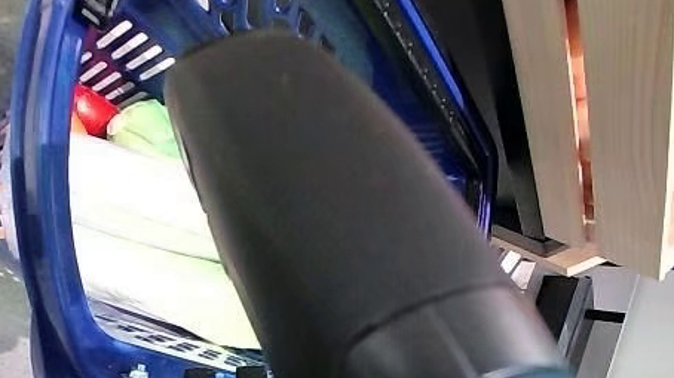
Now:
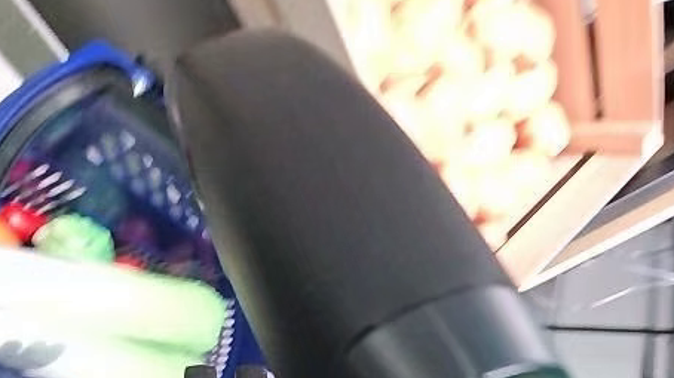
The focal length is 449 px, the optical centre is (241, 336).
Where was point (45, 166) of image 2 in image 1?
[125, 26]
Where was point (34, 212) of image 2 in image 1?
[106, 96]
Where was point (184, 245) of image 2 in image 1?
hidden
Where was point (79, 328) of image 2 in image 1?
[168, 245]
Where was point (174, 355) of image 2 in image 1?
hidden
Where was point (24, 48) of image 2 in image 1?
out of view
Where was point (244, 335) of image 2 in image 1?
hidden
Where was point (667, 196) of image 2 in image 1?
out of view
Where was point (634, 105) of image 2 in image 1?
out of view
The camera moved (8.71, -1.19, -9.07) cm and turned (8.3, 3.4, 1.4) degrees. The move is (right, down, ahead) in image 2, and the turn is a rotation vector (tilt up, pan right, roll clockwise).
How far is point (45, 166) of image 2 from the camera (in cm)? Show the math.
Same point in image 1: (125, 26)
Lens distortion: small
Corrected for the turn = (125, 26) rotated by (-8.3, -3.4, -1.4) degrees = (101, 113)
Shift in x = 101 − 45 = 56 px
Pixels from centre = 101 − 241 = -140 px
Depth = (focal length × move right − pixels from centre × move ahead) ÷ shift = (449 × 8.71 − (-140) × (-9.07)) ÷ 56 = (3910.79 − 1269.8) ÷ 56 = 2640.99 ÷ 56 = 47.2 cm
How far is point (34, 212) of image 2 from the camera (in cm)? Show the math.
Same point in image 1: (106, 96)
Lens distortion: small
Corrected for the turn = (106, 96) rotated by (-8.3, -3.4, -1.4) degrees = (81, 174)
Shift in x = 81 − 34 = 47 px
Pixels from centre = 81 − 241 = -160 px
Depth = (focal length × move right − pixels from centre × move ahead) ÷ shift = (449 × 8.71 − (-160) × (-9.07)) ÷ 47 = (3910.79 − 1451.2) ÷ 47 = 2459.59 ÷ 47 = 52.3 cm
